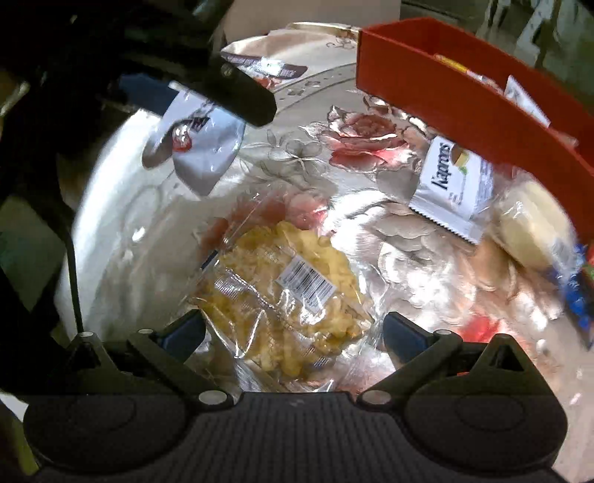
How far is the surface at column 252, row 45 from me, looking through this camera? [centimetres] 27.9
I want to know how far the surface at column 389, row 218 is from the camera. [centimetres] 18.1
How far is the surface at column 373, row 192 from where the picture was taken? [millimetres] 191
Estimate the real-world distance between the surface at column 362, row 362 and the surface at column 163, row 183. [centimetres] 20.7
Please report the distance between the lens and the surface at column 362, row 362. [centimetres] 14.7
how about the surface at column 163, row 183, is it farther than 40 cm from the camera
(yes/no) No.
